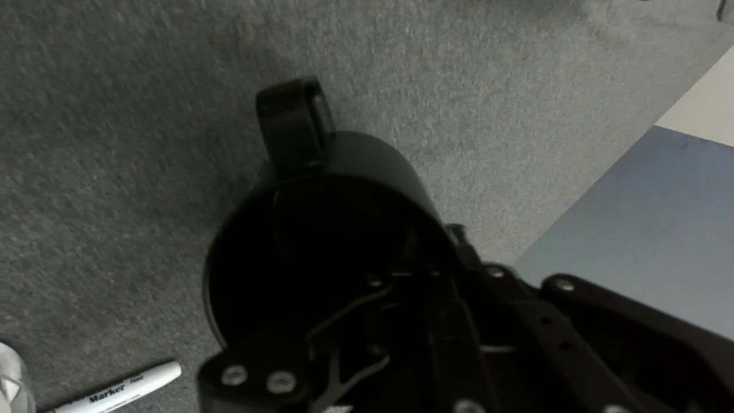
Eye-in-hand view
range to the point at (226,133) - 7.6 inches
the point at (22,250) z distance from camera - 6.4 inches
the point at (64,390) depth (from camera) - 7.9 inches
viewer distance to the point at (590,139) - 18.8 inches
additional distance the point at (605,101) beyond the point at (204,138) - 10.6 inches
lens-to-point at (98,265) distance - 7.2 inches
